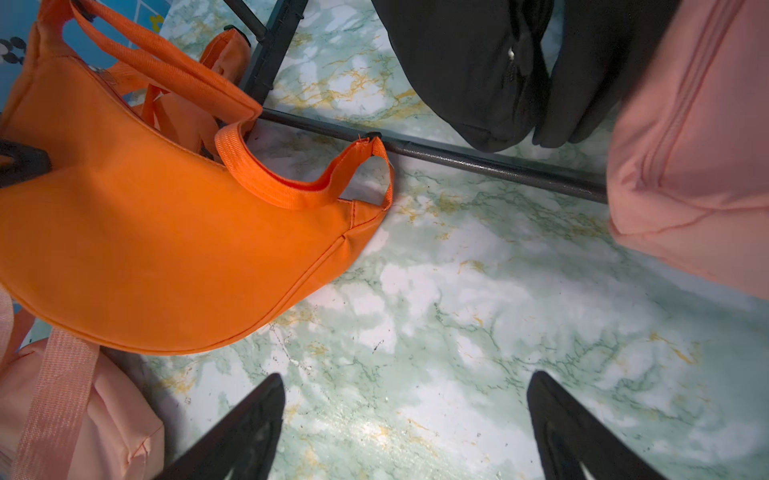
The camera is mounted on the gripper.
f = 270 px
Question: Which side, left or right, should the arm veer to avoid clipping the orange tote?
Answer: Right.

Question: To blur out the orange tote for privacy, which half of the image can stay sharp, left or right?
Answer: Right.

